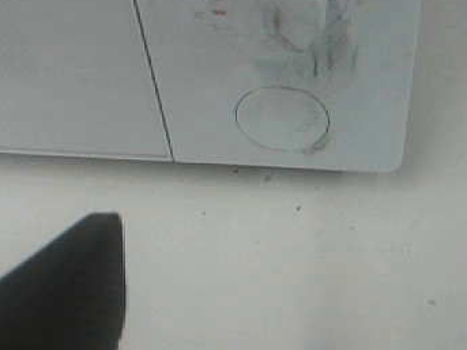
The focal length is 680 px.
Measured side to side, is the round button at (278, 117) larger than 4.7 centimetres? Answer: No
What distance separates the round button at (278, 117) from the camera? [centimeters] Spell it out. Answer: Twenty-six centimetres
